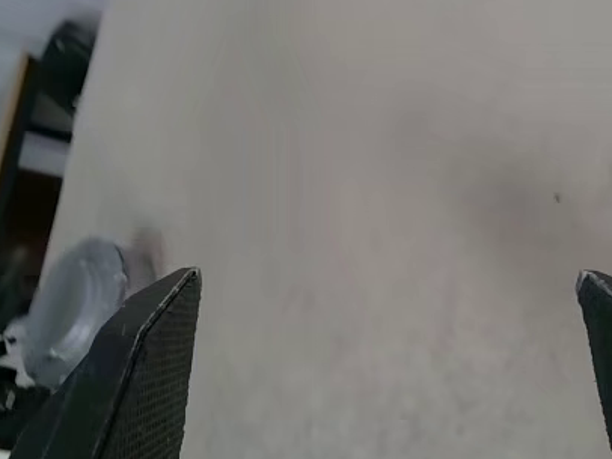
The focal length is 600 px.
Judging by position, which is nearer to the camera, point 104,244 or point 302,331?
point 302,331

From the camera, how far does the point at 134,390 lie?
0.244 feet

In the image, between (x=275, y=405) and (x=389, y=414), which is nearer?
(x=389, y=414)

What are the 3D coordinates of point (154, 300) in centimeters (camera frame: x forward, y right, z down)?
(9.3, -2.3, 1.1)

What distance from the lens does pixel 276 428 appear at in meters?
0.22

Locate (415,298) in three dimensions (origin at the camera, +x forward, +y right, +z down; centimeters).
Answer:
(18.0, 3.3, 2.1)

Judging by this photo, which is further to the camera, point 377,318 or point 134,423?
point 377,318

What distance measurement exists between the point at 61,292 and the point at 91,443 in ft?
1.16

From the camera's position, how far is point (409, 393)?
0.573ft

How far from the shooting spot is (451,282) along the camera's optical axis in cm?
17.0

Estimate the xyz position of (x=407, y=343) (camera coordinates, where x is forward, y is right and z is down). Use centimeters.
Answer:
(17.9, 3.0, 3.4)

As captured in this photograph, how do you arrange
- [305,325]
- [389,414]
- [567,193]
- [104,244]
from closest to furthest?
[567,193]
[389,414]
[305,325]
[104,244]

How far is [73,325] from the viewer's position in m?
0.37

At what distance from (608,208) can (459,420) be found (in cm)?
6.7

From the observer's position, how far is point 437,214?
17.9 centimetres

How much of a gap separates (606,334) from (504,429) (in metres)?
0.06

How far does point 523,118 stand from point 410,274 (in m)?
0.06

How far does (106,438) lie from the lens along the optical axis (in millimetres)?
67

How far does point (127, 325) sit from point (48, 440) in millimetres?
20

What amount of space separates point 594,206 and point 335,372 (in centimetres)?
10.2

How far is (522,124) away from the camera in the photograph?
16.0 cm

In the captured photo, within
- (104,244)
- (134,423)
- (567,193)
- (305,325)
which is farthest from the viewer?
(104,244)

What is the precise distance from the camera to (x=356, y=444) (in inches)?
7.39
